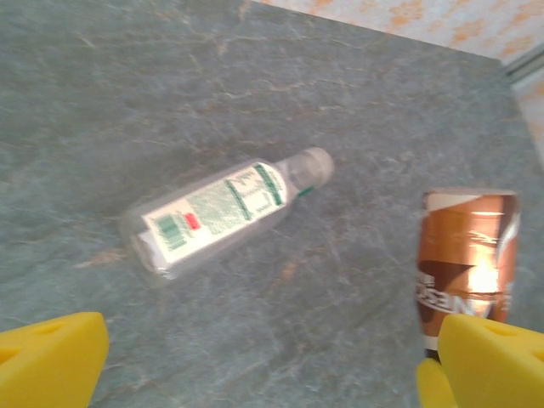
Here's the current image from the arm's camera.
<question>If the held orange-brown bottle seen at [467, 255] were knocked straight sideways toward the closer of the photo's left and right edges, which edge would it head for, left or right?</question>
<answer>right</answer>
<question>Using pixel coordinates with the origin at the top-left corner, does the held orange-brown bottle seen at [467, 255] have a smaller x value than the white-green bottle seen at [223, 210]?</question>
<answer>no</answer>
